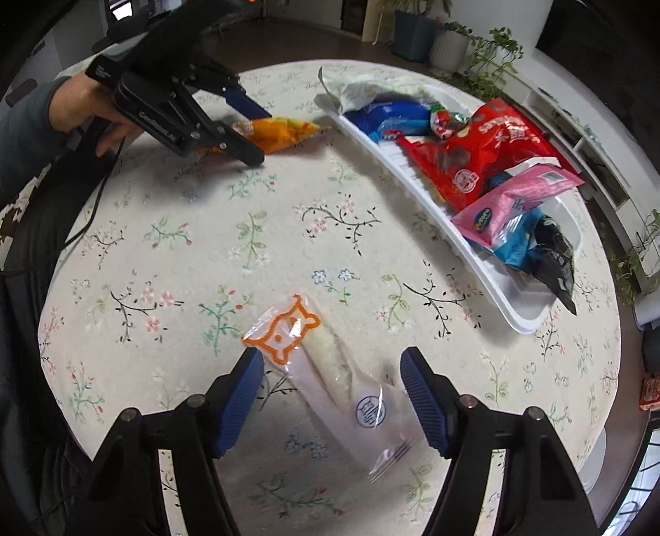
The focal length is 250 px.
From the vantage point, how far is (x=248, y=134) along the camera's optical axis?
178 millimetres

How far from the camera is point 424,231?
17.4 centimetres

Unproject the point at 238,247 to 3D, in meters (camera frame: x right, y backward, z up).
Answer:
(-0.060, -0.158, 0.026)

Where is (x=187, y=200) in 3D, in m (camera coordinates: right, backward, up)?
(-0.113, -0.171, 0.068)

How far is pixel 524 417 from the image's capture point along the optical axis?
6.2 cm

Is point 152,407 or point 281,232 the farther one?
point 281,232

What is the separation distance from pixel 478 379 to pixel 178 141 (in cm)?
25.2

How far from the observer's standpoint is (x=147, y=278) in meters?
0.143

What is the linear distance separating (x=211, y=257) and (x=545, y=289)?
0.238m

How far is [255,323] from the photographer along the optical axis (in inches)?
5.49

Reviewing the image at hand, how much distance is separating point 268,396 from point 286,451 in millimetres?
33

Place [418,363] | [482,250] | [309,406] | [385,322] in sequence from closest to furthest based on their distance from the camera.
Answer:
[418,363] → [309,406] → [385,322] → [482,250]

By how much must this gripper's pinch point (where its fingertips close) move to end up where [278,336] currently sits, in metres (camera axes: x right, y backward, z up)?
(-0.029, -0.005, 0.009)

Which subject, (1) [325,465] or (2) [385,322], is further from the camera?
(2) [385,322]

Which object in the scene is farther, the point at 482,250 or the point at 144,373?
the point at 482,250

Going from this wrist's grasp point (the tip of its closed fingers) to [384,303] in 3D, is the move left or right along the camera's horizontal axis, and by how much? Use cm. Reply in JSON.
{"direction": "right", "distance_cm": 3.2}

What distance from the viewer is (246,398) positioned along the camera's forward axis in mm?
92

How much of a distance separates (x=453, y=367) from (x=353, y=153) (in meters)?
0.187

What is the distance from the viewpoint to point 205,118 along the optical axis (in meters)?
0.138

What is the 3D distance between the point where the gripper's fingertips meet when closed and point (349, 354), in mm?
12

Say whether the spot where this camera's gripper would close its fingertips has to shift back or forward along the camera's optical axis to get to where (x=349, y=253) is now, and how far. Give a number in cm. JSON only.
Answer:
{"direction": "forward", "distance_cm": 3.3}

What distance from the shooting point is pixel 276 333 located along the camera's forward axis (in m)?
0.135

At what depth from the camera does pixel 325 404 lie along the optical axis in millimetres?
126

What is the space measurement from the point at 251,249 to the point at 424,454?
0.166m

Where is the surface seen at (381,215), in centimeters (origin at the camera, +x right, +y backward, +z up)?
(3.7, -17.7, 5.2)

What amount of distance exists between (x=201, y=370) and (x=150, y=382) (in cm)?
3.7

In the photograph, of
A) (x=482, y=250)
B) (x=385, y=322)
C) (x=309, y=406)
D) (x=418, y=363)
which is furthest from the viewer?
(x=482, y=250)
